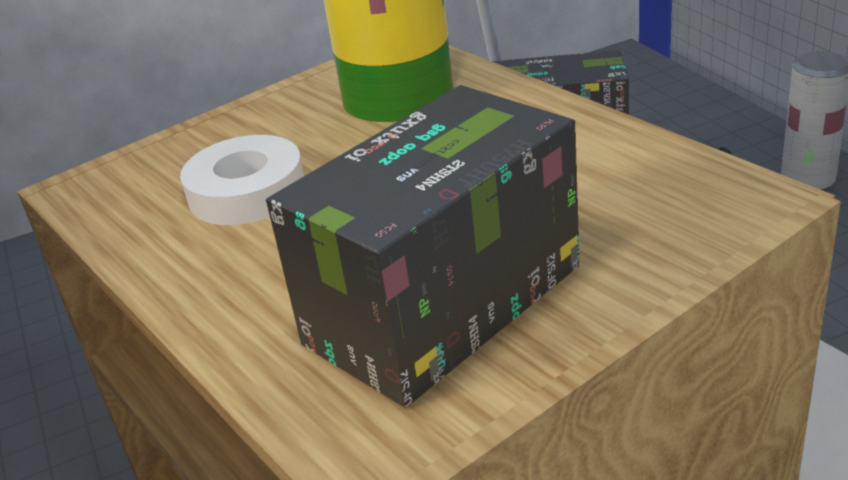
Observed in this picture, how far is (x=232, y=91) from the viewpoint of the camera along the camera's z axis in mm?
1129

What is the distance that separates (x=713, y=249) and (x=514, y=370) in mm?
128

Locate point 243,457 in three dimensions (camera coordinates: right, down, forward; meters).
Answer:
(-0.108, 0.130, 0.583)

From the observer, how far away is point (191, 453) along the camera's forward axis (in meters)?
0.591

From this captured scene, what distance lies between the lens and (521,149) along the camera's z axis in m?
0.418

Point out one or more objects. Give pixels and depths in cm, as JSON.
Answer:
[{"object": "box", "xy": [429, 237], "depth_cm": 38.7}]

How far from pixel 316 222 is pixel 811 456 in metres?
0.488

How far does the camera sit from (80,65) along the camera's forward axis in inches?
40.96

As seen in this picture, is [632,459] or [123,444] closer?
[632,459]

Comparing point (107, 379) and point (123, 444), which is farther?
point (123, 444)

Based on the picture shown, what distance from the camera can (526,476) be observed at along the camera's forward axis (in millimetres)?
415

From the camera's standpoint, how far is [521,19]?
1.253m

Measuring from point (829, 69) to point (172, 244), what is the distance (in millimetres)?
664

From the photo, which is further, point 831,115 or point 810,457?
point 831,115

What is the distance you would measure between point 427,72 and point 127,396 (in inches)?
11.31

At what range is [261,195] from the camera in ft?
1.785

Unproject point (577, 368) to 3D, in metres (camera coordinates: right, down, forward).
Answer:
(0.066, 0.056, 0.422)

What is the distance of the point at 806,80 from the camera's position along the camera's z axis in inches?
36.50
